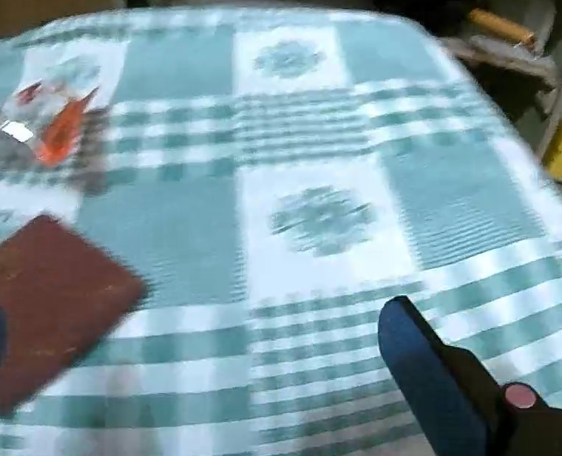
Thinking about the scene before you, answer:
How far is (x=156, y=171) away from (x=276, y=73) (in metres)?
0.124

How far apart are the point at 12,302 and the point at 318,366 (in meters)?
0.119

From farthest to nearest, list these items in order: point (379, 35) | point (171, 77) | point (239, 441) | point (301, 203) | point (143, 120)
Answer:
point (379, 35) > point (171, 77) > point (143, 120) > point (301, 203) > point (239, 441)

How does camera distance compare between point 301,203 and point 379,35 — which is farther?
point 379,35

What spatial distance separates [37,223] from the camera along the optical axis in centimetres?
18.3

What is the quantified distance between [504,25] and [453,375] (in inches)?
24.31

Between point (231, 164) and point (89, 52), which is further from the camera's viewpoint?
point (89, 52)

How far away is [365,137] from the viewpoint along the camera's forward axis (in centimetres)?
26.2

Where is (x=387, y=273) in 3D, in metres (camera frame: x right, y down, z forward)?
(0.048, 0.021, 0.200)

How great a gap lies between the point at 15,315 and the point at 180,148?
0.132m

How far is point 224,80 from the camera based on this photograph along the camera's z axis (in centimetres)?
29.2

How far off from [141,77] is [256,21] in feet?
0.362

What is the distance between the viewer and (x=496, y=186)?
23.8 cm

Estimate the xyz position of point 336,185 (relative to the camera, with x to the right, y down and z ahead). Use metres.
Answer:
(0.029, -0.021, 0.234)

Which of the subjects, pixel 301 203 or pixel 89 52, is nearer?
pixel 301 203

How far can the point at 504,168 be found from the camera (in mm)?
249

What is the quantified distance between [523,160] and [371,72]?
125mm

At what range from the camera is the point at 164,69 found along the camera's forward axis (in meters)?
0.296

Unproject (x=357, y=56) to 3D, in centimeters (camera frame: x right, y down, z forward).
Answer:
(6.1, -12.6, 32.3)

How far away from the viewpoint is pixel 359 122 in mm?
272

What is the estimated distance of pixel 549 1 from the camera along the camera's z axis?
59.8 cm

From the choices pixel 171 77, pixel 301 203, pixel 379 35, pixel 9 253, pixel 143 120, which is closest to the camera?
pixel 9 253

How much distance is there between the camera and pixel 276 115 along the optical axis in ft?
0.888
